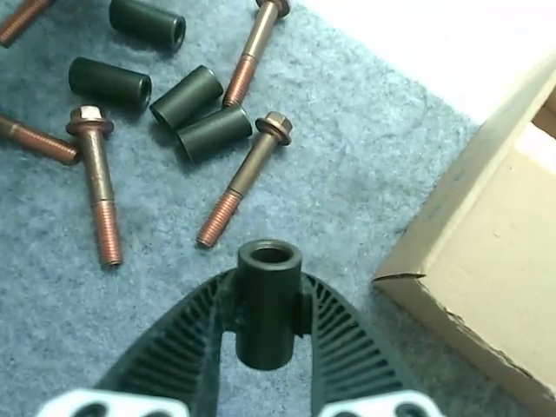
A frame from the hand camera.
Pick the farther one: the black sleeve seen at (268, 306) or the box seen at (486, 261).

The box is deeper.

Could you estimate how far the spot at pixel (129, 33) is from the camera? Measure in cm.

It's about 20.6 cm away.

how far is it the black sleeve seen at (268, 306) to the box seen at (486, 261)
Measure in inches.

About 5.7 in, straight-line.

